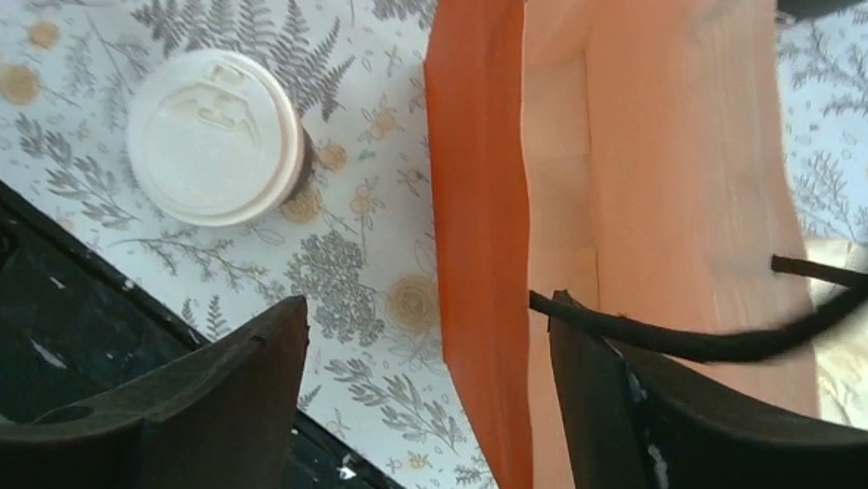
how far till the fingertips are even with the white lid near <215, 127>
Roughly is fine.
Answer:
Roughly 142 millimetres.
quick check: the white lid near <215, 127> left or right of the tool tip
Answer:
Left.
